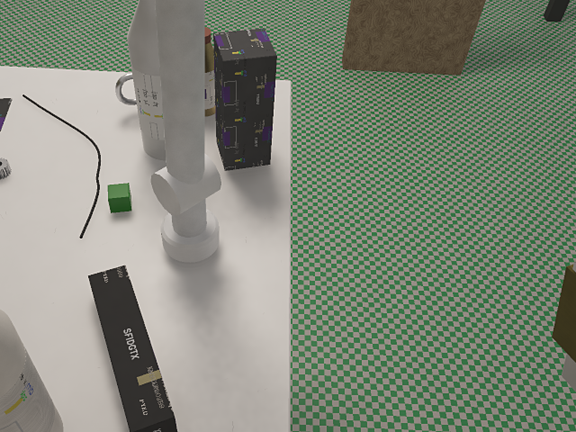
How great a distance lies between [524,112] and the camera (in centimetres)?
226.6

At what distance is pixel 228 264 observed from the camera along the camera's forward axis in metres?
0.760

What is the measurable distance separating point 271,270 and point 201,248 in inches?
3.70

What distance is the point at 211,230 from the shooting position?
0.750 m

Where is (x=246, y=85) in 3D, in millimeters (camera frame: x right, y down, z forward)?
(-55, -170, 773)

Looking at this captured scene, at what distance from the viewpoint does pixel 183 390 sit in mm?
641

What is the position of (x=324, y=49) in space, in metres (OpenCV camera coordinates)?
(0.150, -0.693, 2.474)

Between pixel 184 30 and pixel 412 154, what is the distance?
1629 millimetres

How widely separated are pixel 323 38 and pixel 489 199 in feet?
3.421

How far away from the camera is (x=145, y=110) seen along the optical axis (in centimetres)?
82.0

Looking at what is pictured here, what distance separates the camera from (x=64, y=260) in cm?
74.6

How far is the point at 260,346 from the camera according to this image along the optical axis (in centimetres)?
68.5

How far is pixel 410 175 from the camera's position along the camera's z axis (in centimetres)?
198.8
